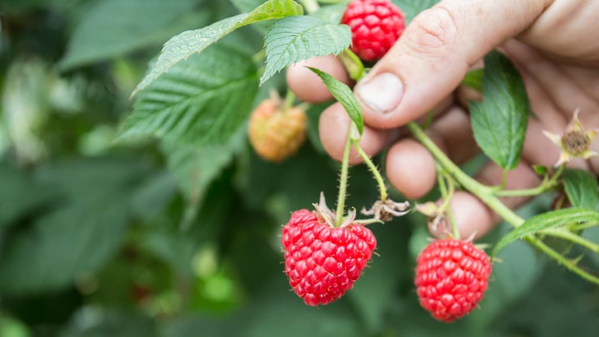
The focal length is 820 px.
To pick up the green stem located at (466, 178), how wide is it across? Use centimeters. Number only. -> 0.3
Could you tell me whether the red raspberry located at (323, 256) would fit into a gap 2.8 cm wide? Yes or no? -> Yes
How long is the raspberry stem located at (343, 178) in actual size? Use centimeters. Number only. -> 2.3
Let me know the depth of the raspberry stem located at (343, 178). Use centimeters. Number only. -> 17.9
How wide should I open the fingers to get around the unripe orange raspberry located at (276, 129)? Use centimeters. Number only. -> 1.7
